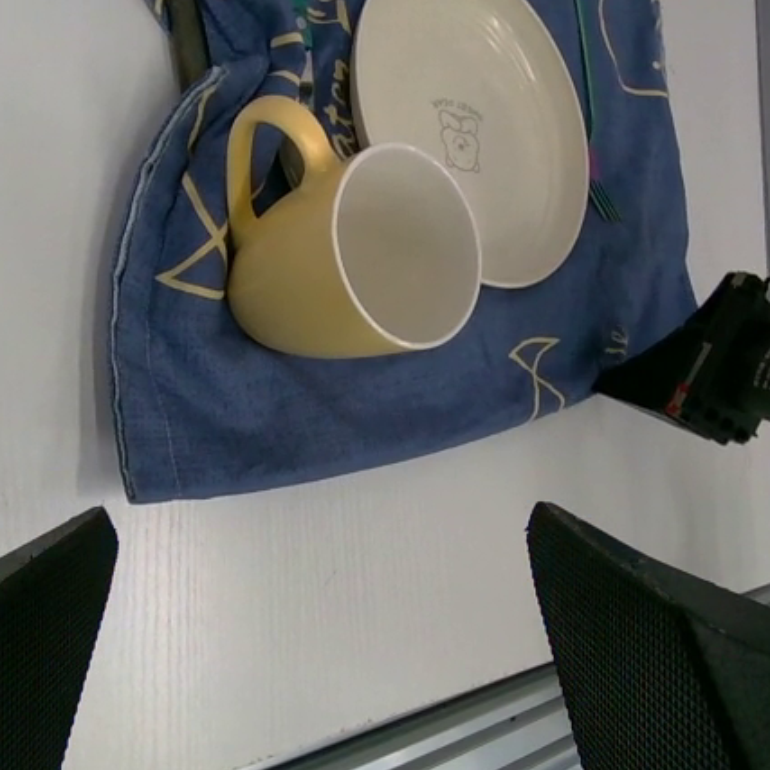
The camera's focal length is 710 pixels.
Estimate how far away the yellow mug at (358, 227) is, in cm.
30.8
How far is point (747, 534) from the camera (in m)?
0.669
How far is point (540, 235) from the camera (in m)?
0.457
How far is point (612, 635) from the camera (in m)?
0.106
